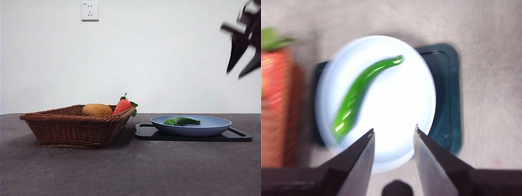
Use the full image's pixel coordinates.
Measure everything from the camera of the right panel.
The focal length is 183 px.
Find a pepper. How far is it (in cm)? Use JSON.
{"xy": [361, 92], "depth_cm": 28.7}
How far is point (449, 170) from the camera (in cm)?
7.7
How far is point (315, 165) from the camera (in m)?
0.34
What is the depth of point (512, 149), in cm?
22.1
